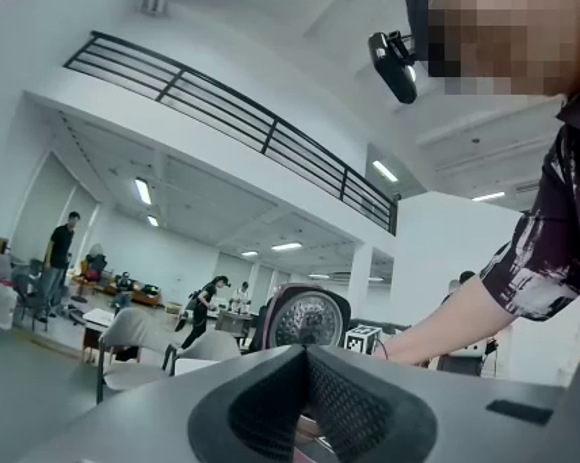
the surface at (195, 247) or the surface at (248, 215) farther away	the surface at (195, 247)
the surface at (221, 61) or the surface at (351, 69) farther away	the surface at (351, 69)
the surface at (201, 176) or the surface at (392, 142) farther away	the surface at (392, 142)
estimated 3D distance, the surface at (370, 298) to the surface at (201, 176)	5.2 meters
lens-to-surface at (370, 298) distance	5.5 meters
